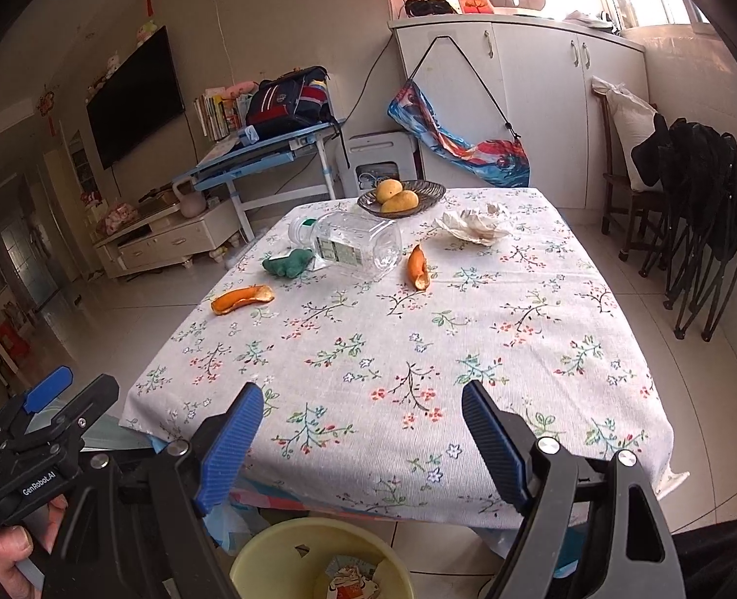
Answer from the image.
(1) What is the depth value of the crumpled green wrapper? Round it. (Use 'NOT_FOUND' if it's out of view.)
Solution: 36 cm.
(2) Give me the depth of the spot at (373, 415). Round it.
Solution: 19 cm.
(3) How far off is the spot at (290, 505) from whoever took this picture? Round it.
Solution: 35 cm.
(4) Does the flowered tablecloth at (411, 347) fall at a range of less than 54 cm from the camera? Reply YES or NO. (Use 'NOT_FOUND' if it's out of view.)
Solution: YES.
